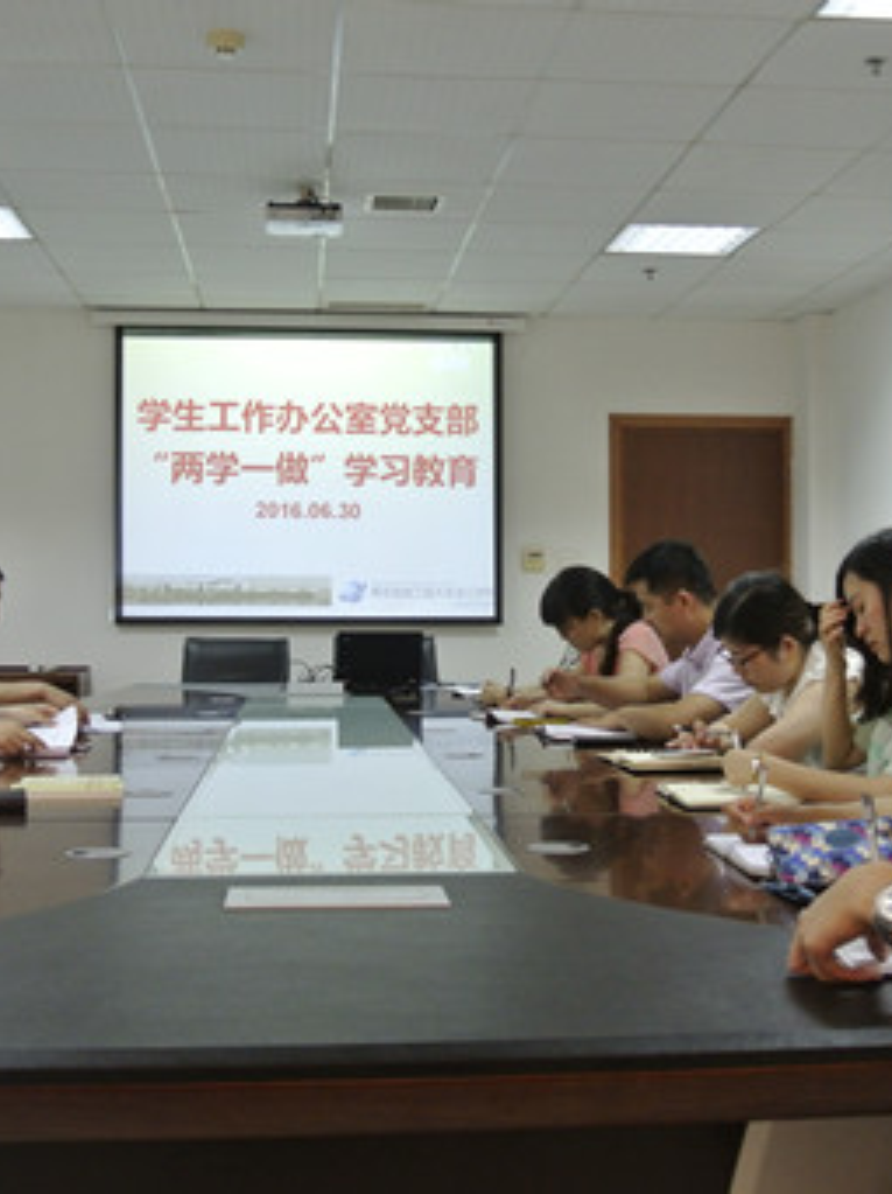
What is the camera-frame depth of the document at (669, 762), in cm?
350.0
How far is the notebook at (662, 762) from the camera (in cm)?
350.0
